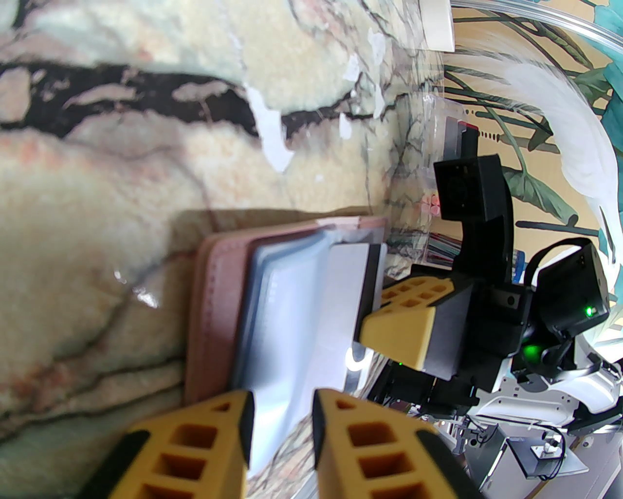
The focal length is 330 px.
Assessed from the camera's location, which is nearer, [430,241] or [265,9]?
[265,9]

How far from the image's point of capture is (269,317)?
9.2cm

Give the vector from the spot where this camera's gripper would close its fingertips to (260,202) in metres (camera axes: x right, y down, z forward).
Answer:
(-0.001, -0.056, 0.002)

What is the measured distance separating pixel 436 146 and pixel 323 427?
0.393m

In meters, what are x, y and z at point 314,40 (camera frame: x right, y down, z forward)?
(0.011, -0.072, 0.100)

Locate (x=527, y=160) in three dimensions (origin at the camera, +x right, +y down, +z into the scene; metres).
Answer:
(0.538, -0.174, 0.534)

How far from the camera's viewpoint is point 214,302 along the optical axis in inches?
2.98

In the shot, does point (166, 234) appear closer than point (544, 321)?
Yes

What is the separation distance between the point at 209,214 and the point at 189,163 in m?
0.014

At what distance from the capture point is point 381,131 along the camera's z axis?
185mm

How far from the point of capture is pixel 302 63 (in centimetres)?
9.7

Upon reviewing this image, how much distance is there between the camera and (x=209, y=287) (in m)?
0.074

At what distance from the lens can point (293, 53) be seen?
9.1 cm

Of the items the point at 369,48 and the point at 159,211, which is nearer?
the point at 159,211

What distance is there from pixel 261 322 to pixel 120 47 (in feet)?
0.251

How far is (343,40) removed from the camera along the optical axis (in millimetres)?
120

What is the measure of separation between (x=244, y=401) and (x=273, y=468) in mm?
110

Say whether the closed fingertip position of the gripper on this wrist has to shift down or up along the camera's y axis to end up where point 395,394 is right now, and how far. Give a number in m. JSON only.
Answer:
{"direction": "down", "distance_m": 0.188}

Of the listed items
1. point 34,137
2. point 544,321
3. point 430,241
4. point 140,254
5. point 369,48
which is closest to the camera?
point 34,137

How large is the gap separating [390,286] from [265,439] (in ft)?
0.398

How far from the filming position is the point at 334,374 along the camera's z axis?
0.154 meters

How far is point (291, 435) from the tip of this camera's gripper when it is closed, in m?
0.091

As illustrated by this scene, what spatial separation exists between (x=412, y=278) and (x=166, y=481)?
0.601 ft

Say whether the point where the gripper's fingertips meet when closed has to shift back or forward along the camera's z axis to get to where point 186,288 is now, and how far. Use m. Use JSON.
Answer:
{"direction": "back", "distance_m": 0.018}

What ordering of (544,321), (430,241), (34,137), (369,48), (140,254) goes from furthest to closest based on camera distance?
(430,241)
(544,321)
(369,48)
(140,254)
(34,137)

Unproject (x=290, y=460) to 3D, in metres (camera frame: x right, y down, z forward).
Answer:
(0.005, 0.140, 0.169)

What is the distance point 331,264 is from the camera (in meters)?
0.129
